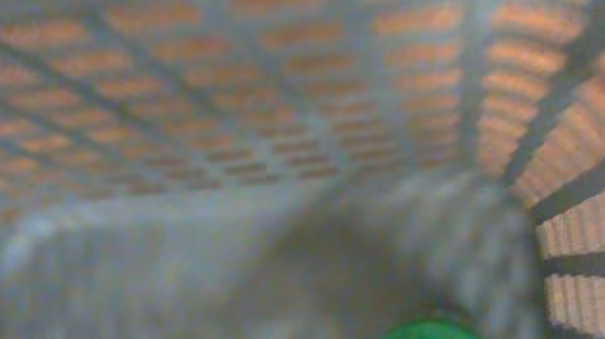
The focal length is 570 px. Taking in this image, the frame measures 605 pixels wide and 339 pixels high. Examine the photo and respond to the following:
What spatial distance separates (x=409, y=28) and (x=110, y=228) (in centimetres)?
28.1

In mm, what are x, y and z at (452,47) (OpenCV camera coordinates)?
(51, -41, 184)

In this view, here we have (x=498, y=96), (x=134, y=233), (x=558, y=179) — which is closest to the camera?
(x=498, y=96)

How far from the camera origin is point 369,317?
1.107ft

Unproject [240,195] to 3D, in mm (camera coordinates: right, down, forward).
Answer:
(-38, 17, 366)

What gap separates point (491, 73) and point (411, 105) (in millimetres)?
44

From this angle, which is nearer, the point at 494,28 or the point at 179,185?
the point at 494,28

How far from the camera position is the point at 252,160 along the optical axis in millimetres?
310

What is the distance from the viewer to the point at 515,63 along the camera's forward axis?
7.36 inches

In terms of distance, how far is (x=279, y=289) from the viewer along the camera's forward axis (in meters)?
0.356

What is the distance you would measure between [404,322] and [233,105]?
6.81 inches

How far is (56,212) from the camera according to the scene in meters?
0.395

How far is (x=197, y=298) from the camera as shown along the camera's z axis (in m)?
0.369

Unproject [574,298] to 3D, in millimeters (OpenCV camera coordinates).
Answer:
(131, 62, 257)

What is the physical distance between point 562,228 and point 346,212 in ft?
0.437

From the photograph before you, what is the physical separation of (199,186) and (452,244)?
0.514 ft

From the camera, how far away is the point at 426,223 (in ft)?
1.105

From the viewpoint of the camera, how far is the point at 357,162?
1.042ft

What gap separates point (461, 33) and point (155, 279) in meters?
0.274

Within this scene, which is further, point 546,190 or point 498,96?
point 546,190

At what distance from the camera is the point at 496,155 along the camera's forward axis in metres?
0.291

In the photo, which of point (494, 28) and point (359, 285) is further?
point (359, 285)

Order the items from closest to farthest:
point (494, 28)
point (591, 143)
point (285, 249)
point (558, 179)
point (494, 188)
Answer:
point (494, 28) → point (591, 143) → point (558, 179) → point (494, 188) → point (285, 249)
